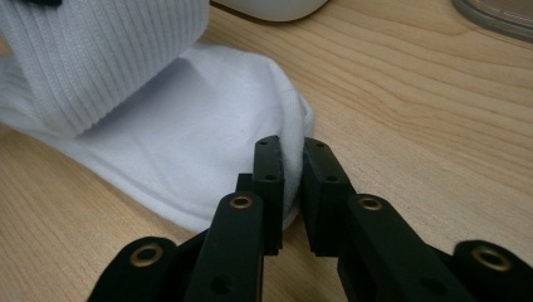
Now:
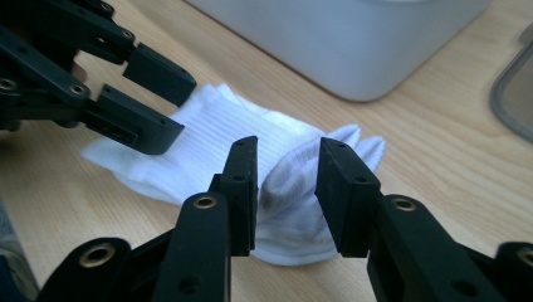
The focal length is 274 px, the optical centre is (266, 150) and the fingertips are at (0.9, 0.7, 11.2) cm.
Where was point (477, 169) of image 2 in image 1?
[437, 76]
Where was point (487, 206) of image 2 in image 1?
[452, 118]
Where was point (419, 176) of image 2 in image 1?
[365, 96]
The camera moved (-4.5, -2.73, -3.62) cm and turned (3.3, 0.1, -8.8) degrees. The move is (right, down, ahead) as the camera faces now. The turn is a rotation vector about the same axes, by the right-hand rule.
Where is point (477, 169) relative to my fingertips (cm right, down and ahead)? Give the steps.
Same point in image 1: (437, 76)
Lens distortion: small
Without the rotation = (437, 76) rotated by (-3.3, -0.1, 8.8) degrees = (442, 119)
Shift in y = 119 - 169 = -50 px
Pixels from centre = 119 - 150 = -31 px
Depth = (focal length · move down - pixels from centre · move ahead) / shift = (274 · (-2.73) - (-31) · (-3.62)) / (-50) = (-748.02 - 112.22) / (-50) = -860.24 / (-50) = 17.2 cm
Right of the camera ≈ 13.4 cm
Down from the camera ≈ 1.2 cm
From the fingertips = (right, down, depth) - fingertips = (13.4, 1.2, 17.2) - (0.9, 0.7, 11.2) = (12.5, 0.5, 6.0) cm
Between the fingers? no
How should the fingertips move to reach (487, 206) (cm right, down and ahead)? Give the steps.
Same point in image 1: (452, 118)
Lens distortion: small
Without the rotation = (452, 118) rotated by (-3.3, -0.1, 8.8) degrees = (452, 163)
Shift in y = 163 - 206 = -43 px
Pixels from centre = 163 - 150 = 13 px
Depth = (focal length · move down - pixels from centre · move ahead) / shift = (274 · (-2.73) - 13 · (-3.62)) / (-43) = (-748.02 - (-47.06)) / (-43) = -700.96 / (-43) = 16.3 cm
Right of the camera ≈ 13.3 cm
Down from the camera ≈ 3.4 cm
From the fingertips = (right, down, depth) - fingertips = (13.3, 3.4, 16.3) - (0.9, 0.7, 11.2) = (12.4, 2.7, 5.1) cm
Between the fingers? no
